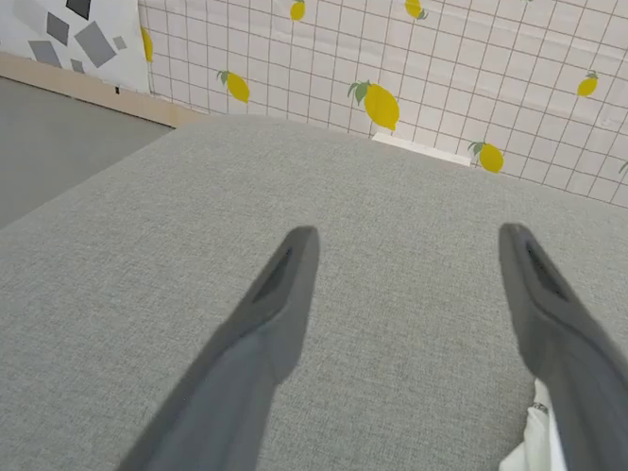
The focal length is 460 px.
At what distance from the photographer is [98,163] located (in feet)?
3.508

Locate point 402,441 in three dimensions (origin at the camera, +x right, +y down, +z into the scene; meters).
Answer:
(0.044, 0.102, 0.232)

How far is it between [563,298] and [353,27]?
933 mm

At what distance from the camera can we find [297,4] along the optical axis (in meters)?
0.938

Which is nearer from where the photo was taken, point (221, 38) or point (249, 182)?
point (249, 182)

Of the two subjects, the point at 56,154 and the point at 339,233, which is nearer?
the point at 339,233

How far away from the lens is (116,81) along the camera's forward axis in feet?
4.009

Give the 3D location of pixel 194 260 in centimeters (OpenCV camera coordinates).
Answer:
(-7.7, 1.6, 32.4)

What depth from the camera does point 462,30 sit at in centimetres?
84.2

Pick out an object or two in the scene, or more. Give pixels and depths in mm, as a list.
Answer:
- panel [449, 25]: 847 mm

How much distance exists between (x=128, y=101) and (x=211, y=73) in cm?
27.1

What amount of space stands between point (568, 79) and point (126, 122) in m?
1.045

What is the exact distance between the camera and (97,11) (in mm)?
1122

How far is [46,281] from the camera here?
0.302 meters

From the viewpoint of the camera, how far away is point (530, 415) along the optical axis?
234 mm

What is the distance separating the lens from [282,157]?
452 millimetres

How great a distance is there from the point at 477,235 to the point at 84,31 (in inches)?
45.51

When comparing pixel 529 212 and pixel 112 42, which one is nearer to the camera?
pixel 529 212
